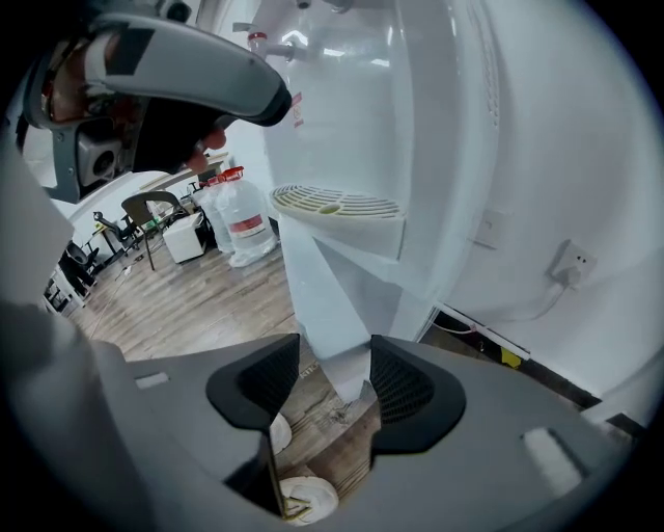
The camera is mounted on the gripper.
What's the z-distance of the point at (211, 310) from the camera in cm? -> 59.4 cm.
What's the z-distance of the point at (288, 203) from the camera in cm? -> 16.2 cm.
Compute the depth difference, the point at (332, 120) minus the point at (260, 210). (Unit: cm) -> -69.6 cm.
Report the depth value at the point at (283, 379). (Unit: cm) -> 7.7 cm.
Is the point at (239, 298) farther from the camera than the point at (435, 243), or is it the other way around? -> The point at (239, 298).
